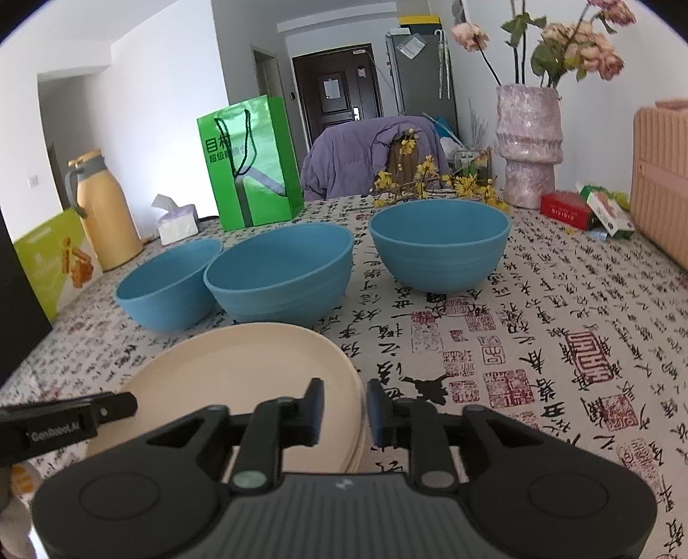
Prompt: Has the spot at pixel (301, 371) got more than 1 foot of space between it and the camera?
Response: no

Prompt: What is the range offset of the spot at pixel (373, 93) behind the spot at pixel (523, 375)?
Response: around 12.4 feet

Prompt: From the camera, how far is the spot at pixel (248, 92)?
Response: around 8.8 feet

